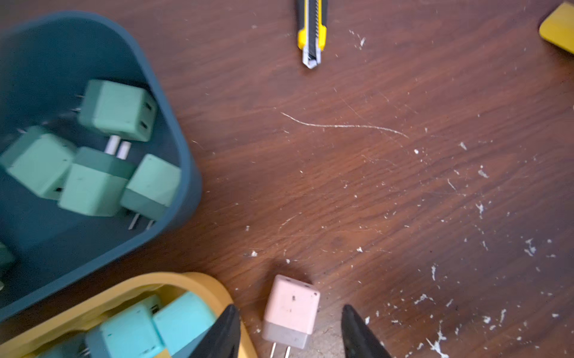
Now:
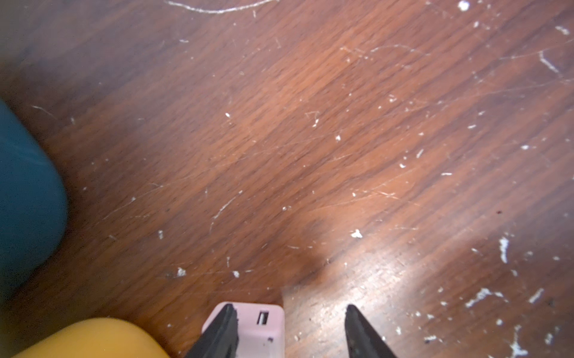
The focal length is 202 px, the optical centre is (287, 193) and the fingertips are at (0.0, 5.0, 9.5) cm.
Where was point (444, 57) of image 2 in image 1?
[407, 170]
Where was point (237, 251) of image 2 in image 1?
[291, 247]
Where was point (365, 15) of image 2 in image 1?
[374, 144]
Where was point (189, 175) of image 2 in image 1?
[273, 197]
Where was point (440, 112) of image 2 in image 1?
[404, 195]
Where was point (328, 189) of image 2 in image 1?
[347, 221]
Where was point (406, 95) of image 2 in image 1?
[389, 183]
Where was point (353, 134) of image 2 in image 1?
[363, 196]
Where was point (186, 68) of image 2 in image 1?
[284, 144]
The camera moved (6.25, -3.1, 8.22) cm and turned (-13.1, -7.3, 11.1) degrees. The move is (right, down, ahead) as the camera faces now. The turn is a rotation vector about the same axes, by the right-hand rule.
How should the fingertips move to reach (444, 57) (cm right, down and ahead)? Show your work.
In image 1: (407, 170)
Lens distortion: small, but non-square pixels can throw off triangulation
Depth by eye ≈ 10.4 cm
Right of the camera ≈ 8.1 cm
Down from the camera ≈ -6.6 cm
Offset = (right, down, depth) - fingertips = (8.1, -6.6, 10.4) - (0.0, 5.0, 9.5) = (8.1, -11.6, 0.9) cm
Between the fingers? no
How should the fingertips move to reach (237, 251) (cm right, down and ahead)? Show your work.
In image 1: (291, 247)
Lens distortion: small
Without the rotation = (291, 247) rotated by (13.1, 7.3, -11.1) degrees = (322, 196)
Shift in x = 322 - 237 = 85 px
Pixels from centre = 322 - 287 = 35 px
Depth = (focal length × move right - pixels from centre × move ahead) / shift = (202 × 6.25 - 35 × 8.22) / 85 = (1262.5 - 287.7) / 85 = 974.8 / 85 = 11.5 cm
Right of the camera ≈ -2.8 cm
Down from the camera ≈ 3.1 cm
Offset = (right, down, depth) - fingertips = (-2.8, 3.1, 11.5) - (0.0, 5.0, 9.5) = (-2.8, -1.9, 2.0) cm
Between the fingers? no
